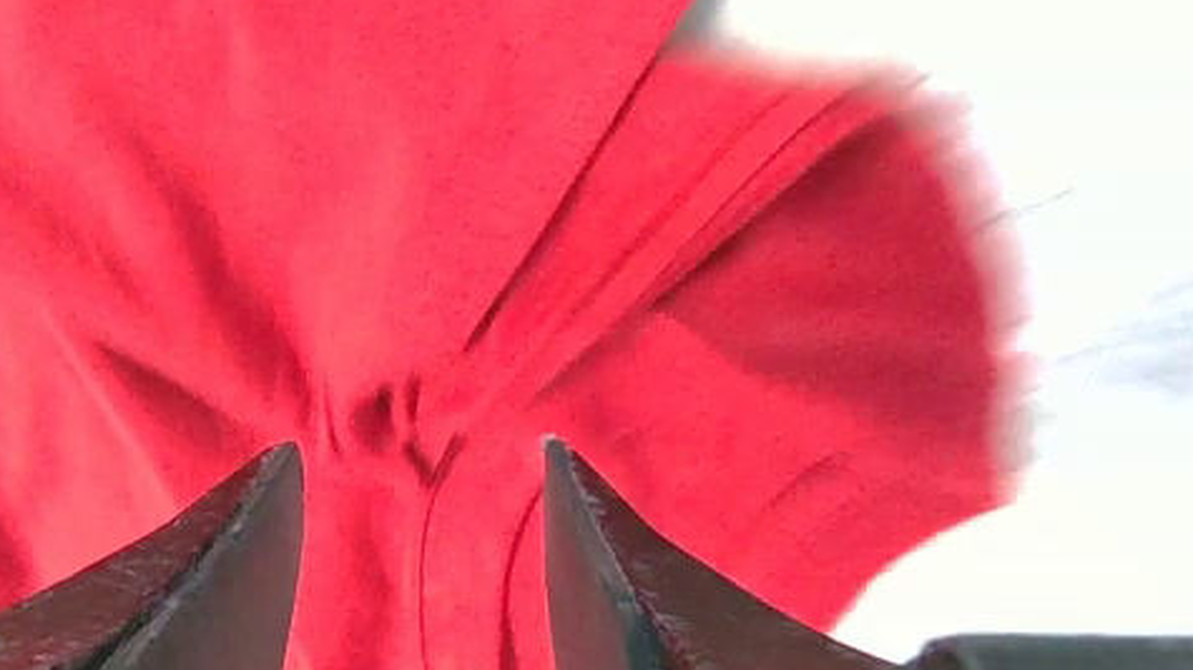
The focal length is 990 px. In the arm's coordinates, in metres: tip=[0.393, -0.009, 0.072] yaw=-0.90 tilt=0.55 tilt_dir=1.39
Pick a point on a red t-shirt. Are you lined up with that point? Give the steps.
Red t-shirt: at (124, 119)
Going straight down, the gripper lands at: (528, 330)
Offset right in the picture ≈ -0.086 m
Offset up in the picture ≈ 0.034 m
Picture right, in the arm's axes = (cos(yaw), sin(yaw)) = (cos(-0.90), sin(-0.90)) = (0.622, -0.783)
Picture up, in the arm's axes = (-sin(yaw), cos(yaw)) = (0.783, 0.622)
Move = offset right × picture right + offset up × picture up = -0.086 × (0.622, -0.783) + 0.034 × (0.783, 0.622) = (-0.027, 0.088) m
Target = tip + move = (0.393, -0.009) + (-0.027, 0.088) = (0.366, 0.079) m
Length of the move = √((-0.027)² + 0.088²) = 0.092 m
Lined up (within 0.02 m)? 0.092 ≥ 0.02, so no
